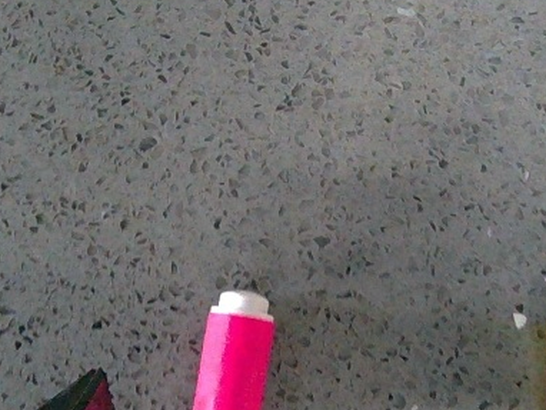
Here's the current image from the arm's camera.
<question>Under 60 mm from my fingertips to the pink pen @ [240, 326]?</question>
<answer>Yes</answer>
